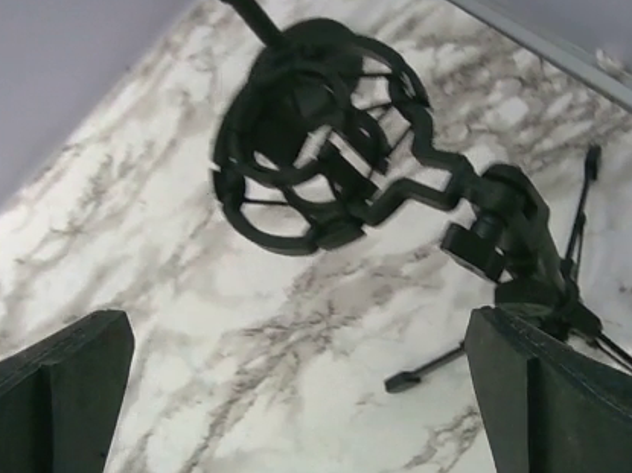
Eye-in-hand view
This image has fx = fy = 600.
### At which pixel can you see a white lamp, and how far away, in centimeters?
I can't answer that: there isn't a white lamp in the photo.

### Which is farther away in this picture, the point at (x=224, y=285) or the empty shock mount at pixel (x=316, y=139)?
The point at (x=224, y=285) is farther.

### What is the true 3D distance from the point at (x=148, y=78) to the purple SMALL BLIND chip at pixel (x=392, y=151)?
I can't find the purple SMALL BLIND chip in this picture.

